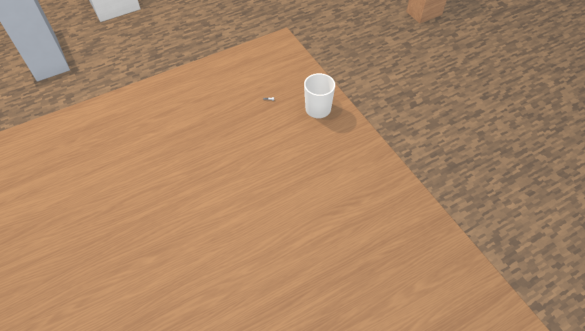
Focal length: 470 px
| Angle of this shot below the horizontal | 54 degrees |
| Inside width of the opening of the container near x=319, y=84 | 6 centimeters |
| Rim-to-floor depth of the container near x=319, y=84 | 8 centimeters |
